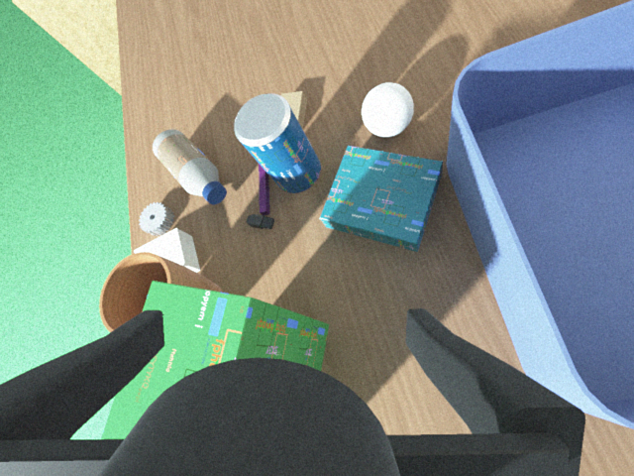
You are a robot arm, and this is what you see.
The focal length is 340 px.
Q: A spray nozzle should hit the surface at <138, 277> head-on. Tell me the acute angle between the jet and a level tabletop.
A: 2°
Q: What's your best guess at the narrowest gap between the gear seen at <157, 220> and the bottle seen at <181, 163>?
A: 0.041 metres
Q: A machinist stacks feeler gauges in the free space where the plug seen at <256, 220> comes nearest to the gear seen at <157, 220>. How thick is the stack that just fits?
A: 0.127 metres
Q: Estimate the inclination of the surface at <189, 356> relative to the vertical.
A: 90°
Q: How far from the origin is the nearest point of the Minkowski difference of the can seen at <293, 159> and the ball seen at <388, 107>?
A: 0.072 metres
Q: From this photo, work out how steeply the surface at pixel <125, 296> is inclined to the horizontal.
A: 89°
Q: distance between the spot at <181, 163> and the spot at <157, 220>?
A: 0.094 metres
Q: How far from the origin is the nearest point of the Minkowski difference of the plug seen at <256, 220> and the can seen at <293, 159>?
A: 0.041 metres
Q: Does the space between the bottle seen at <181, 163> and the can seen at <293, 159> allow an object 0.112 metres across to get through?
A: no
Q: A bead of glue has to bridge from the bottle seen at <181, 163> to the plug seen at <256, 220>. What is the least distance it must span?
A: 0.048 metres
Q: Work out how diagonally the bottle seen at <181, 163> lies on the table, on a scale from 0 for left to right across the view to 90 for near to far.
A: 47°
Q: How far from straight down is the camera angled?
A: 25°
